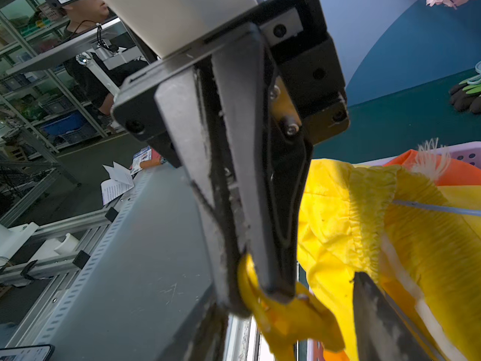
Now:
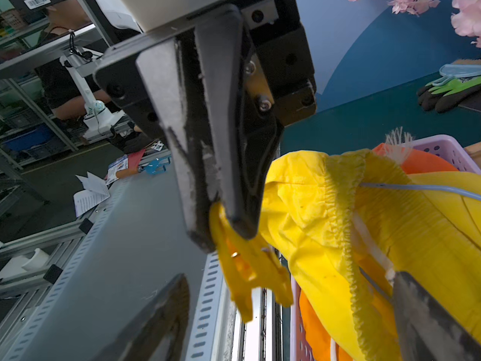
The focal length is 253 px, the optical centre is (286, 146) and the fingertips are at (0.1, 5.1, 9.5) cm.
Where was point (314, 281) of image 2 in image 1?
[333, 298]
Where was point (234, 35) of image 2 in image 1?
[255, 61]
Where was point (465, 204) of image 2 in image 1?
out of view
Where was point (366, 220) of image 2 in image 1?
[395, 240]
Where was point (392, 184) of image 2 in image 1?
[425, 204]
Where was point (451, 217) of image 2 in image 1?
out of view
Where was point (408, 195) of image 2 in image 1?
[443, 217]
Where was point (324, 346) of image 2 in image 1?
out of view
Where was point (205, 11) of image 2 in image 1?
[223, 31]
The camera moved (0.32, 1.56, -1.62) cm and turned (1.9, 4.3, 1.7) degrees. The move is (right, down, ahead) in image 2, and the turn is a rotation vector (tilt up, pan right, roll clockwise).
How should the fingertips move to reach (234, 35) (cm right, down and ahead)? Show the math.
In image 1: (255, 61)
Lens distortion: small, but non-square pixels can throw off triangulation
Estimated depth ≈ 9.9 cm
Right of the camera ≈ -2.0 cm
Down from the camera ≈ -4.1 cm
Offset = (right, down, depth) - fingertips = (-2.0, -4.1, 9.9) - (0.1, 5.1, 9.5) = (-2.1, -9.2, 0.4) cm
Between the fingers? no
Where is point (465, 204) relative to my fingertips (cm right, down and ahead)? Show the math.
In image 1: out of view, so can't triangulate
Estimated depth ≈ 19.6 cm
Right of the camera ≈ 13.9 cm
Down from the camera ≈ 4.2 cm
Offset = (right, down, depth) - fingertips = (13.9, 4.2, 19.6) - (0.1, 5.1, 9.5) = (13.8, -0.9, 10.1) cm
Between the fingers? no
